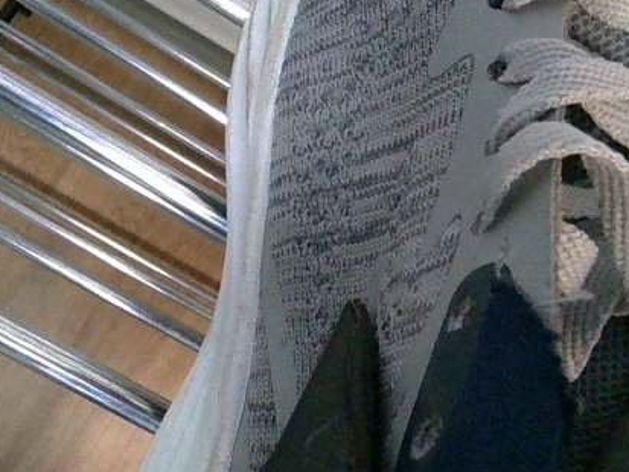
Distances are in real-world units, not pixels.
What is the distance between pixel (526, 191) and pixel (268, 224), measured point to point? approximately 0.057 meters
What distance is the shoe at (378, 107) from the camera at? approximately 0.108 meters
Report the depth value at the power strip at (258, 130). no power strip visible
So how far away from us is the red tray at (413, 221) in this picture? no red tray in this image
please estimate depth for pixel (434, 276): approximately 0.079 meters
